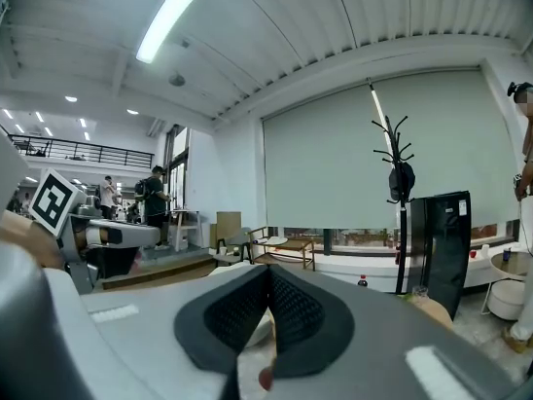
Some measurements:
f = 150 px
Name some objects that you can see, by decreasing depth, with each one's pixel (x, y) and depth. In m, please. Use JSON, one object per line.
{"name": "cardboard box", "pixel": [229, 224], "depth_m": 2.321}
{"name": "black coat rack", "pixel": [396, 159], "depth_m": 0.891}

